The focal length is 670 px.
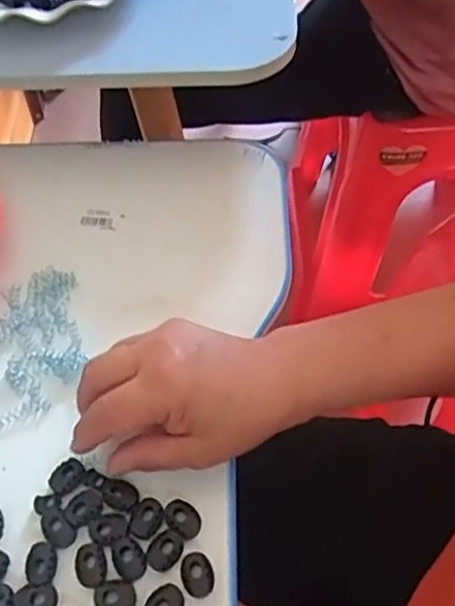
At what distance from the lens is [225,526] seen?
377 mm

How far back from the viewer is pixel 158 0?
56.6 cm

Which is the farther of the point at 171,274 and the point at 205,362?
the point at 171,274

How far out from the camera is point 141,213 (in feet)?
1.672

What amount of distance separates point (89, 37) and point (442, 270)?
0.493m

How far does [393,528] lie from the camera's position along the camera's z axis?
1.596 feet

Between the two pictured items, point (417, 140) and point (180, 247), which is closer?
point (180, 247)

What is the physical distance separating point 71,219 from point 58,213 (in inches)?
0.43

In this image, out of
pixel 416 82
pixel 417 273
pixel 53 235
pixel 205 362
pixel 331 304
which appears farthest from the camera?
pixel 331 304

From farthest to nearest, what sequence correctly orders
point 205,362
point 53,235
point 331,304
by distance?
point 331,304
point 53,235
point 205,362

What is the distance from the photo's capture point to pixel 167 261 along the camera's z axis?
1.628ft

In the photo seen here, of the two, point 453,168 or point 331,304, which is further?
point 331,304

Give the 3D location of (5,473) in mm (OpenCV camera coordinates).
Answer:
(-133, 102, 397)

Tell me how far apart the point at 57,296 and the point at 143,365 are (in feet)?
0.445

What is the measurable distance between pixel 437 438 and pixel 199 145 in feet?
0.967

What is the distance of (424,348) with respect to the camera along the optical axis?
0.380 meters

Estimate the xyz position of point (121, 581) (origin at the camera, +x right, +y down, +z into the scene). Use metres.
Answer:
(-0.057, 0.149, 0.361)

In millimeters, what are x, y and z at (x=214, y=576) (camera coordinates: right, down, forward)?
(-8, 146, 364)

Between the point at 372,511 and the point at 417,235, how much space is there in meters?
0.947

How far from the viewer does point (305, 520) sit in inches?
19.55

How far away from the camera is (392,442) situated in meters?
0.512

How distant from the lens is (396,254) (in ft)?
4.528

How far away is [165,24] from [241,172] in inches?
6.36
